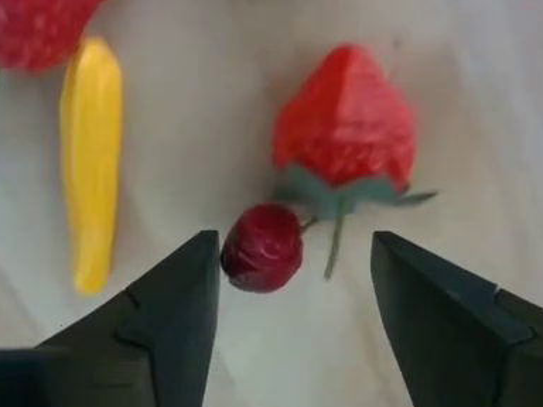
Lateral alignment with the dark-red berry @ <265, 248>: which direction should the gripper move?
left
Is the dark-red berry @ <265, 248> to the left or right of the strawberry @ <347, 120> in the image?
left
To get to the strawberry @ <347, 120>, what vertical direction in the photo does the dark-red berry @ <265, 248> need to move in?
up
